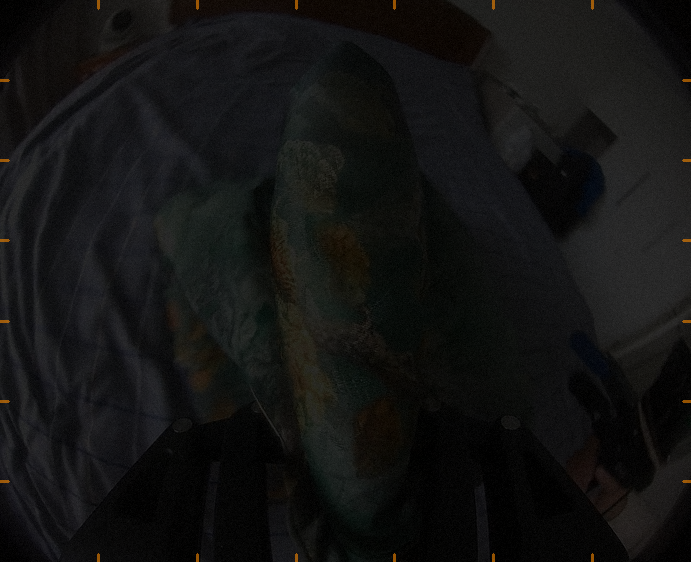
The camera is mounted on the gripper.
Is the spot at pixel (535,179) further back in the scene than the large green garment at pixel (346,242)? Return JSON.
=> {"answer": true}
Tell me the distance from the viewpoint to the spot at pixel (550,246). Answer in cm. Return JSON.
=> {"answer_cm": 58.0}
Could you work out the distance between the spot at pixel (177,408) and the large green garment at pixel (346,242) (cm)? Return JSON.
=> {"answer_cm": 17.9}
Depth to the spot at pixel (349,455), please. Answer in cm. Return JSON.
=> {"answer_cm": 5.7}
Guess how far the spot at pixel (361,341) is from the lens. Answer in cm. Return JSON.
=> {"answer_cm": 6.2}
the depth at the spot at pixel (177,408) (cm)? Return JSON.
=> {"answer_cm": 15.2}
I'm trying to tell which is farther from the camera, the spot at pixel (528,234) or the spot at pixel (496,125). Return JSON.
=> {"answer": "spot at pixel (496,125)"}
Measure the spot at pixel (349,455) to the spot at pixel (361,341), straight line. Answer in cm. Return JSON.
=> {"answer_cm": 2.9}
